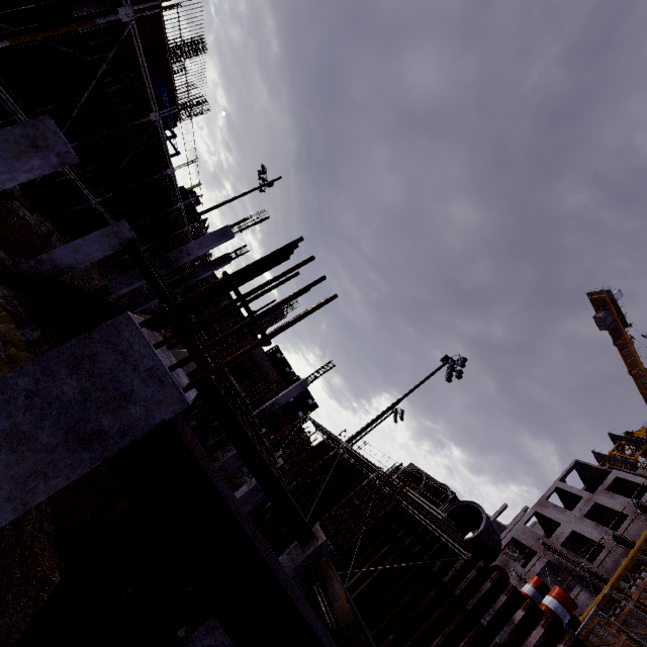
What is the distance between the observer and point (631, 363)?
50594 mm

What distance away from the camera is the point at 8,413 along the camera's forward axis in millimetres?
1544

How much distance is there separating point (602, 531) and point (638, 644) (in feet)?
108

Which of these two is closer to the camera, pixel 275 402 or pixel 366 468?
pixel 366 468

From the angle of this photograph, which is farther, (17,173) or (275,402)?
(275,402)

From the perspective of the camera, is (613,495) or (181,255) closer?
(181,255)

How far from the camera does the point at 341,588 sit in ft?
19.5

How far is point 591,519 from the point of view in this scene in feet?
117

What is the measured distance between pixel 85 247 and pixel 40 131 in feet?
16.8

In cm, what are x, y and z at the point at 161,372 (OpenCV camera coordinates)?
(-88, 27, 175)

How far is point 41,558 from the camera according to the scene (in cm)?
663

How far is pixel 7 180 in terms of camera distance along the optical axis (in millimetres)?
6102

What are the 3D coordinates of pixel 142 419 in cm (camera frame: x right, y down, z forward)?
(-96, 50, 171)

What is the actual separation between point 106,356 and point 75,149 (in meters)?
17.5

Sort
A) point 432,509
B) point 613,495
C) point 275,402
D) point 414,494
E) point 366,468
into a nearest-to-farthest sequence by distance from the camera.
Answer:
point 432,509 < point 414,494 < point 366,468 < point 275,402 < point 613,495

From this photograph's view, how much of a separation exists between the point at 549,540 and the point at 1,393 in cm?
4435

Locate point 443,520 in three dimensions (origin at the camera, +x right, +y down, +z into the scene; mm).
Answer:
(3654, 5997, 9867)

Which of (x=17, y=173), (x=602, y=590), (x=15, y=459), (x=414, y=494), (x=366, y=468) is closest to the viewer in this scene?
(x=15, y=459)

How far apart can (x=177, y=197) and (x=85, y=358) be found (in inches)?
884

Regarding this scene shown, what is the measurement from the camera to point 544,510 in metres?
35.2

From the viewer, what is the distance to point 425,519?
11.6m

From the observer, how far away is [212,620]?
21.7 feet

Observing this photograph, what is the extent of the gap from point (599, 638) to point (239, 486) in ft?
52.9
